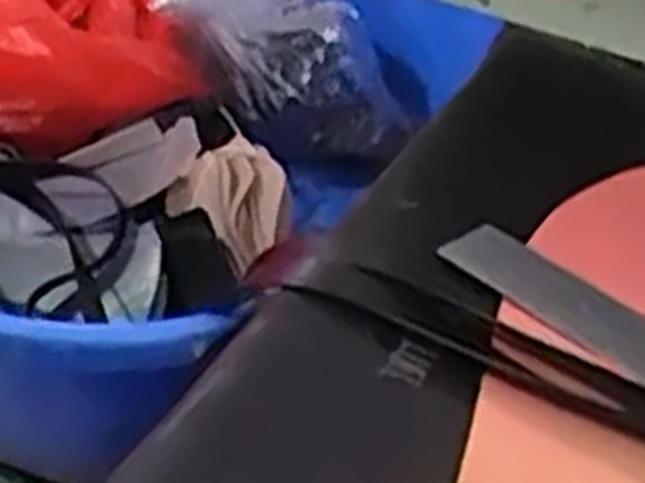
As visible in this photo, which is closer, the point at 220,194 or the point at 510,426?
the point at 510,426

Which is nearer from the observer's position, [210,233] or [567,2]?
[567,2]

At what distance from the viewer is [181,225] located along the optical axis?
2.335ft

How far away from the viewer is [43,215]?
74.7cm

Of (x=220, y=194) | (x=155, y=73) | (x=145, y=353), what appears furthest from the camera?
(x=155, y=73)

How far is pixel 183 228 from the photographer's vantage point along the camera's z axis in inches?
27.95

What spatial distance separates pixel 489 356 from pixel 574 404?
0.03 meters

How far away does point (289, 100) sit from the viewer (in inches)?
32.30

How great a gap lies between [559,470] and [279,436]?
3.66 inches

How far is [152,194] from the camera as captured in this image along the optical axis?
0.74m

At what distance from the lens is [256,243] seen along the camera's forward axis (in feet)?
2.29

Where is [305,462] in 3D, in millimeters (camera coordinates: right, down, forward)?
(-6, 68, 388)

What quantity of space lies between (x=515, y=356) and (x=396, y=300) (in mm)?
45

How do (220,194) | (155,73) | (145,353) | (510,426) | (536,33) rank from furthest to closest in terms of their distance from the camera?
(155,73) → (220,194) → (536,33) → (145,353) → (510,426)

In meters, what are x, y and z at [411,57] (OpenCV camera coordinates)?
(0.065, -0.135, 0.911)

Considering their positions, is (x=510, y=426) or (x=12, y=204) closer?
(x=510, y=426)

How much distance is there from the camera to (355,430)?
1.260ft

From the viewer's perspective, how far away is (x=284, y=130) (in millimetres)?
882

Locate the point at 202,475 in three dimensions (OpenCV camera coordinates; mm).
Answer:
(-38, 74, 396)

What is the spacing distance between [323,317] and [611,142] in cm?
20.4

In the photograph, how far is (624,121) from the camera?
54.7 centimetres

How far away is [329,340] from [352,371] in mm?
14

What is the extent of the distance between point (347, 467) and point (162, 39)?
478mm
